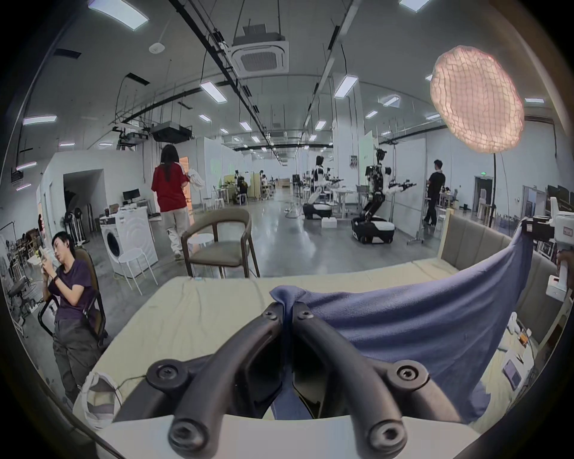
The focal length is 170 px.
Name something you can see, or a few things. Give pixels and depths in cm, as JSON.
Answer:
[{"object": "cream bed", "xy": [192, 317], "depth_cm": 62.5}]

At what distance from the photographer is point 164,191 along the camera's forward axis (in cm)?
173.0

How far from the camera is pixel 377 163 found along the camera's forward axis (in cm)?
236.3

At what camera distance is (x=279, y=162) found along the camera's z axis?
7081 millimetres

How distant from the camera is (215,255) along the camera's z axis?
131.2 centimetres

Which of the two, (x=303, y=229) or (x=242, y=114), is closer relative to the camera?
(x=303, y=229)

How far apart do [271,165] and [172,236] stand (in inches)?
236.32

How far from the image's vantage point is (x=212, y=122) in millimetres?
6059

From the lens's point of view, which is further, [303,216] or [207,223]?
[303,216]

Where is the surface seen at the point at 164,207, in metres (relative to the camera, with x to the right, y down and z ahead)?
(-1.572, -0.292, 1.794)

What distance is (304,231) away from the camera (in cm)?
332.0

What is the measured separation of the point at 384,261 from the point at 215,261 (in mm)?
2004

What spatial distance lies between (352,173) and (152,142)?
26.142 feet

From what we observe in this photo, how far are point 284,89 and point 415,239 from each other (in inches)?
262.17

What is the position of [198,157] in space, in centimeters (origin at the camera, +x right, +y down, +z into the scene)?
(-356.6, -289.4, 578.2)

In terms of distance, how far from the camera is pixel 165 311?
0.634m

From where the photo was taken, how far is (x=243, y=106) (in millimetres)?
5605

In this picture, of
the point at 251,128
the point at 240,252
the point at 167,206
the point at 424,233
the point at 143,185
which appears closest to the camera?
the point at 240,252
